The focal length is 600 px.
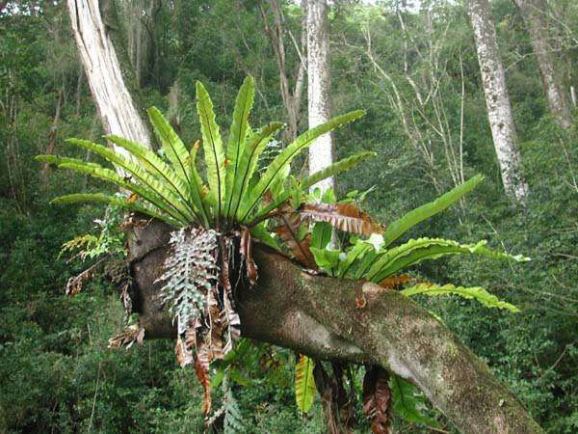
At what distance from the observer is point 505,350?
742cm

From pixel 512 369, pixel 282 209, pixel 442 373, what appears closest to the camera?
pixel 442 373

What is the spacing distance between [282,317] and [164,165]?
723 mm

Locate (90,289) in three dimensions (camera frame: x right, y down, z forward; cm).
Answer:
(-313, 115, 948)

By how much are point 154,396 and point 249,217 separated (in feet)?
18.8

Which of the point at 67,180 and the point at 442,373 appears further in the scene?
the point at 67,180

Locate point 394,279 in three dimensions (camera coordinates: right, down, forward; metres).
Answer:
(0.43, 0.26, 2.48)

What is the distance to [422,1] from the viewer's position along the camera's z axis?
14.3m

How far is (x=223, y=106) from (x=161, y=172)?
13.8m

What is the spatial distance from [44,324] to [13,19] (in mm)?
8941

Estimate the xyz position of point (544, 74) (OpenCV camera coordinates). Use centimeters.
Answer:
(502, -279, 1183)

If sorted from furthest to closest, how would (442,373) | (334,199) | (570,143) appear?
1. (570,143)
2. (334,199)
3. (442,373)

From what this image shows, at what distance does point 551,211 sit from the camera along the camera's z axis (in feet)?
25.5

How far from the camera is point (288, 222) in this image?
238cm

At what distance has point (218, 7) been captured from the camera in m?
17.4

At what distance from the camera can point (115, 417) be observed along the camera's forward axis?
7230mm

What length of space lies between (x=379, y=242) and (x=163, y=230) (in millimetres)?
879

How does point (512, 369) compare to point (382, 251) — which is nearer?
point (382, 251)

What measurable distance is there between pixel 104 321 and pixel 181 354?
21.1 feet

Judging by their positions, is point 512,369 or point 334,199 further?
point 512,369

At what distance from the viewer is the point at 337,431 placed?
2.45 meters

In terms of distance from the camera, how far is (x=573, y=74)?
14.8 meters

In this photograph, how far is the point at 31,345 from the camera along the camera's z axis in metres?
7.95
